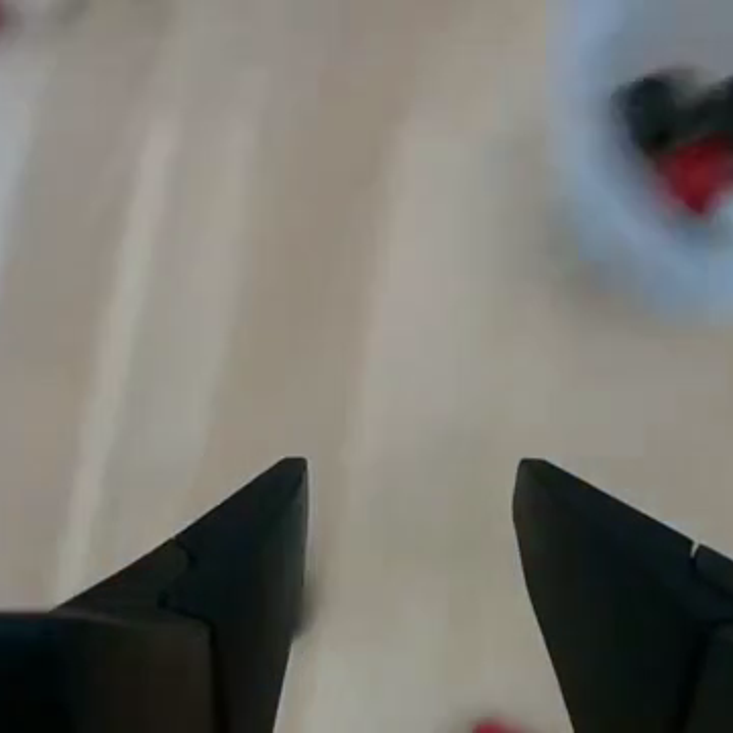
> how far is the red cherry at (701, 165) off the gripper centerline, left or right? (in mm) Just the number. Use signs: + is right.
+94
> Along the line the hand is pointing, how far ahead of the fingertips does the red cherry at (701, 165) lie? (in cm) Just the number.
11.2
